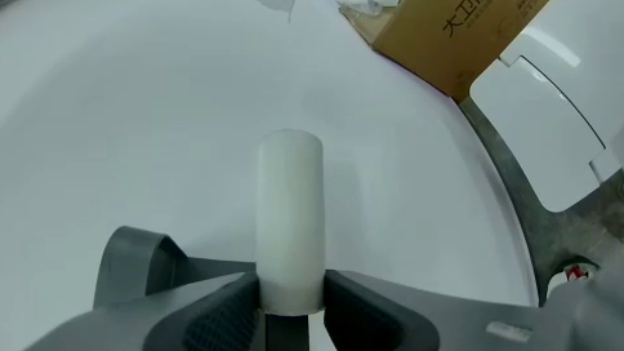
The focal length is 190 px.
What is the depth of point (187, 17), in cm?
31.2
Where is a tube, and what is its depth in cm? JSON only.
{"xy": [289, 232], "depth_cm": 9.5}
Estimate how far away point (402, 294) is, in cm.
5.8
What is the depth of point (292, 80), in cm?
31.2
